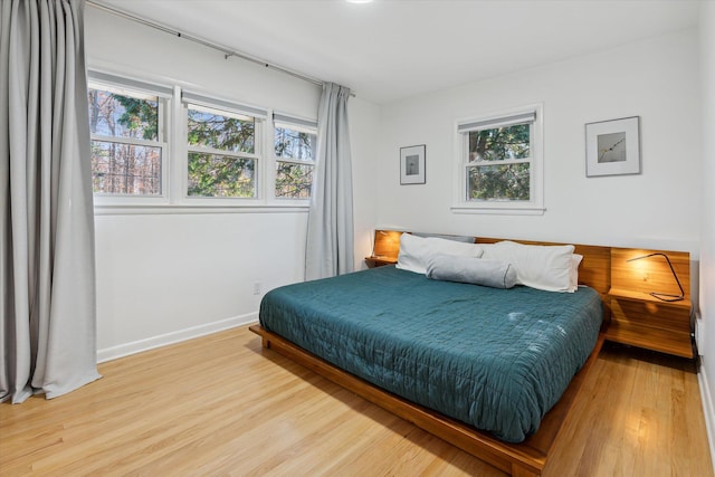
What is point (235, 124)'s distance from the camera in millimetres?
3346

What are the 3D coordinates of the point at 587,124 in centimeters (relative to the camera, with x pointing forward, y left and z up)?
(303, -192, 95)

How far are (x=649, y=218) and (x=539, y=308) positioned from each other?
1.35 metres

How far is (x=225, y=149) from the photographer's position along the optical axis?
129 inches

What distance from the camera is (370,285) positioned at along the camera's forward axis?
9.61 feet

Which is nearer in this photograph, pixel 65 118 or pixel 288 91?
pixel 65 118

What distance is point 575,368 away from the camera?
6.29 ft

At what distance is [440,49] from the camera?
9.82ft

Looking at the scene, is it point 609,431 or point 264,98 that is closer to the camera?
point 609,431

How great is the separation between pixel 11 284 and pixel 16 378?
531 mm

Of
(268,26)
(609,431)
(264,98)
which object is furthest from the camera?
(264,98)

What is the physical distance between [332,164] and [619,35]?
260 centimetres

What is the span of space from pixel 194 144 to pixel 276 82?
3.33 ft

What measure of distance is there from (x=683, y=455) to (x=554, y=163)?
7.64 ft

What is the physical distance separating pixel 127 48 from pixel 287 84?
1.38m

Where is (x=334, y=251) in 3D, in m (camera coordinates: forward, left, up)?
(3.87, 0.25, -0.14)

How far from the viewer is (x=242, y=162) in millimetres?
3406

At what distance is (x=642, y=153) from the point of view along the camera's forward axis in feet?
9.12

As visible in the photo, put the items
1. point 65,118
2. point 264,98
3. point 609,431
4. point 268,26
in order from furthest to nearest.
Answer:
point 264,98 → point 268,26 → point 65,118 → point 609,431

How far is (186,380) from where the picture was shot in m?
2.30

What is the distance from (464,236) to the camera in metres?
3.79

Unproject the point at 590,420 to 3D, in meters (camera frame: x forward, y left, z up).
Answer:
(1.86, -1.20, -0.94)

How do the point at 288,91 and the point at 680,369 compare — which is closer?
the point at 680,369
